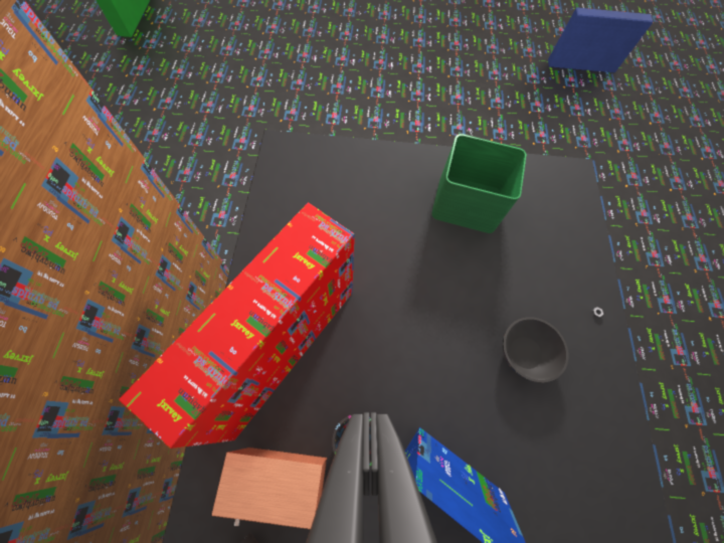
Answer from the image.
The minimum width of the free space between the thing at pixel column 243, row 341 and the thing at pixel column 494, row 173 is 19 cm.
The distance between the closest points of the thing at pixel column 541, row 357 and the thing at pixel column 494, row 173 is 15 cm.
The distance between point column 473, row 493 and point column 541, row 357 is 22 cm.
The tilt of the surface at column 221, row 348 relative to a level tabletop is 0°.
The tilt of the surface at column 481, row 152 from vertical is 0°.
